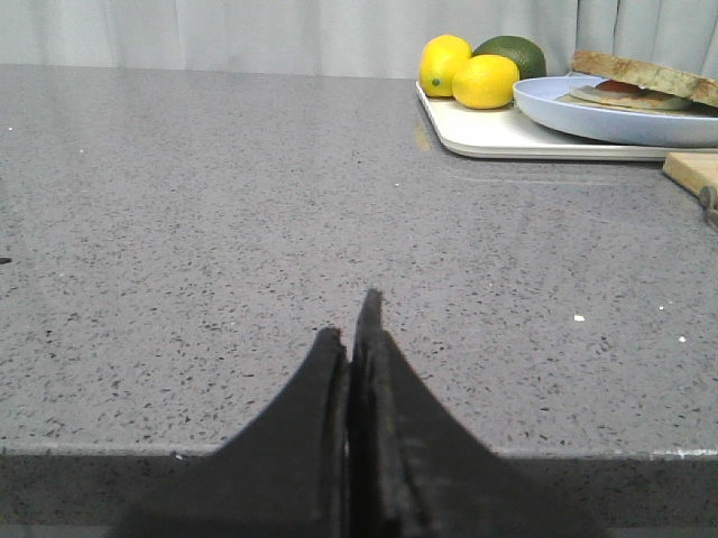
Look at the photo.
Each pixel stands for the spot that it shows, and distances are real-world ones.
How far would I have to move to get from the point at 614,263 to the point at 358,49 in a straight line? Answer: Looks like 529 millimeters.
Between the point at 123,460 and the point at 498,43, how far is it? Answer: About 581 millimeters, straight-line.
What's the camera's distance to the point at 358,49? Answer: About 739 millimeters from the camera.
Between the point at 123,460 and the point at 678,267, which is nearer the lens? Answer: It's the point at 123,460.
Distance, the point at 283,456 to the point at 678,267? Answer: About 302 millimeters apart.
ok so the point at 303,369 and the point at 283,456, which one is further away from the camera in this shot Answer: The more distant is the point at 303,369.
